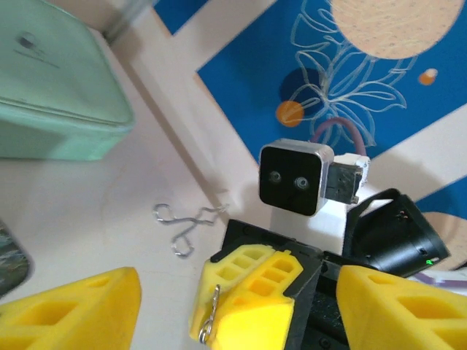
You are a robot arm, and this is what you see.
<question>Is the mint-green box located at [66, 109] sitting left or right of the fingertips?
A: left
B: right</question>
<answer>A: left</answer>
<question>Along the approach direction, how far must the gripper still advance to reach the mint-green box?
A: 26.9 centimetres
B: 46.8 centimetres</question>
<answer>A: 26.9 centimetres</answer>
